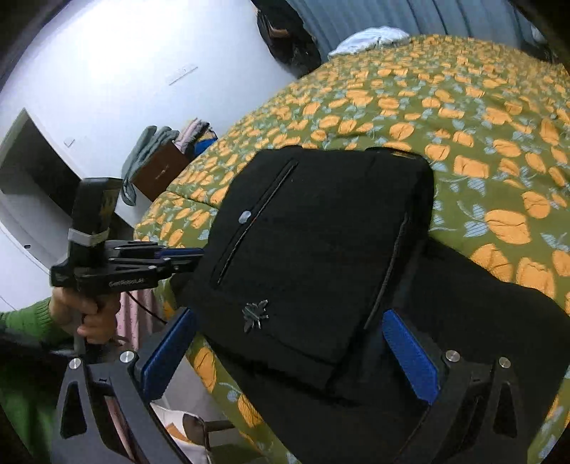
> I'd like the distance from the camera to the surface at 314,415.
Approx. 10.7cm
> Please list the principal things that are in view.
Patterned fabric, dark fabric items, gripper fingers, a hand, a black device, folded fabrics
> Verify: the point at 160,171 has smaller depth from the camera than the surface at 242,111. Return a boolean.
True
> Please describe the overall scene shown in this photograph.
The photograph presents a wide-angle indoor view of a surface covered in green fabric with a yellow-orange floral pattern, on which dark fabric items are lying. Gripper fingers with blue pads appear along the lower edge, and a hand beside a black device is visible at the left. Pale walls and several folded or heaped fabrics can be seen in the background.
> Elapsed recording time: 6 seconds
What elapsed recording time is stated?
6 seconds
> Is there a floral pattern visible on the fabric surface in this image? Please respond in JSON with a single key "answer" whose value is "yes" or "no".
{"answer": "yes"}
